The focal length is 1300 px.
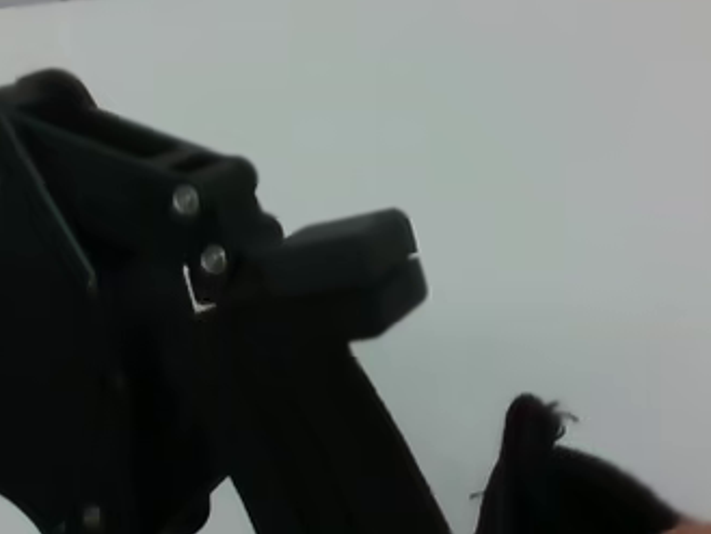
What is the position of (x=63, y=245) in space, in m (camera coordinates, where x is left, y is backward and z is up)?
(0.044, -0.197, 0.003)

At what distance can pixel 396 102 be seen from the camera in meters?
0.585

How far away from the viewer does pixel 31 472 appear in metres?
0.209

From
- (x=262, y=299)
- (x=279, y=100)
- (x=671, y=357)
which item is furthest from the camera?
(x=279, y=100)

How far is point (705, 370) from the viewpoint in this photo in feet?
1.572

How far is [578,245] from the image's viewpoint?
523mm

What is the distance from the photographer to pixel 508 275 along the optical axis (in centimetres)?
51.2

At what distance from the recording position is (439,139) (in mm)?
567

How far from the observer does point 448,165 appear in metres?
0.556

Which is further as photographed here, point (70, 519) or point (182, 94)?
point (182, 94)

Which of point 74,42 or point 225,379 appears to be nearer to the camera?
point 225,379

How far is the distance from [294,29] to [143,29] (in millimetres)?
73

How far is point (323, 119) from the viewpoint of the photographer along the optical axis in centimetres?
57.8

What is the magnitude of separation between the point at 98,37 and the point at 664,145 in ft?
0.875

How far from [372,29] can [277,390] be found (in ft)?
1.500

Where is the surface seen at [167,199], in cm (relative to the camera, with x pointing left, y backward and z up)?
(2.7, -19.0, 1.0)

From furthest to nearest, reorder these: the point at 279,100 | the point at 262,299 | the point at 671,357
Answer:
the point at 279,100 → the point at 671,357 → the point at 262,299

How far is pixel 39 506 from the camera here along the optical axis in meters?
0.209

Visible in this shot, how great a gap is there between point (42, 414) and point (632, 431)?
29.6 centimetres

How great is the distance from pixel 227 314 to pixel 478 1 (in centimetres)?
47.6

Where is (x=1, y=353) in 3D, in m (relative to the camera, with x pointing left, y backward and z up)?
(0.057, -0.207, -0.014)

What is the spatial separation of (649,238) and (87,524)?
360mm

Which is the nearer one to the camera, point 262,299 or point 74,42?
point 262,299
